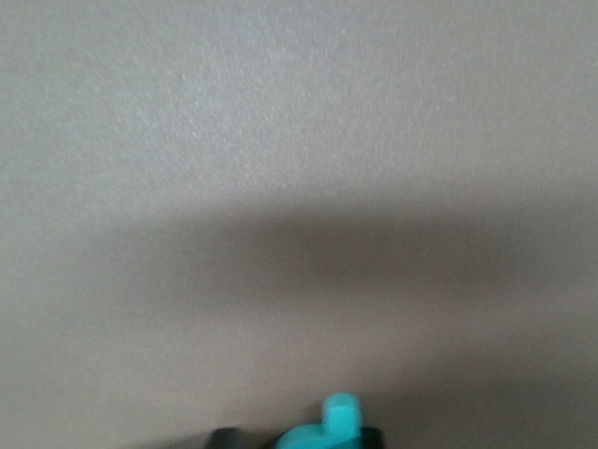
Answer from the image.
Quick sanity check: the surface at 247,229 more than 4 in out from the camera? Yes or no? Yes.
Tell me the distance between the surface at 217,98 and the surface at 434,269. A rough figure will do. Approximately 3 in.
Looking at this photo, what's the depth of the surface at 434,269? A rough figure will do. Approximately 6 in.
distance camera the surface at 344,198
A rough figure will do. Approximately 6 in.
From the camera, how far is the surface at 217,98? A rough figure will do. Approximately 6 in.
